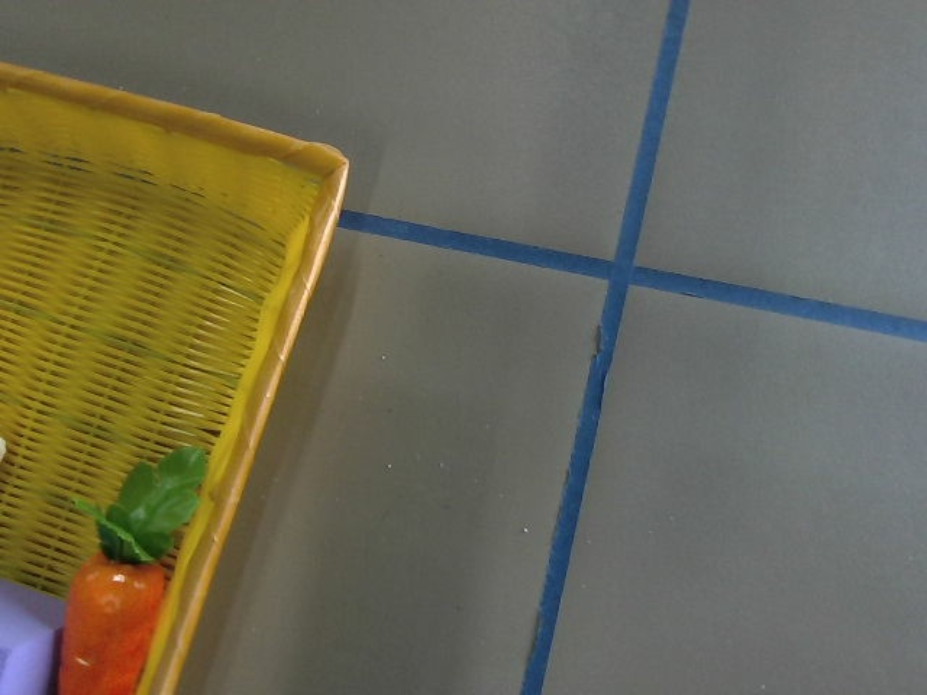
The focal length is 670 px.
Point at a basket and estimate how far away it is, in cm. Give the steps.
Pixel: (165, 228)
Opposite edges: (45, 589), (178, 106)
Apparent span = √((178 - 45)² + (589 - 106)²) = 501 px
Real span ≈ 25.8 cm
Depth = focal length × real span / apparent span = 670 × 25.8 / 501 = 34.5 cm
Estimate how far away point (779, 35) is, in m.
0.353
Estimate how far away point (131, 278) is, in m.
0.363
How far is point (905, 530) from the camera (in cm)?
32.9
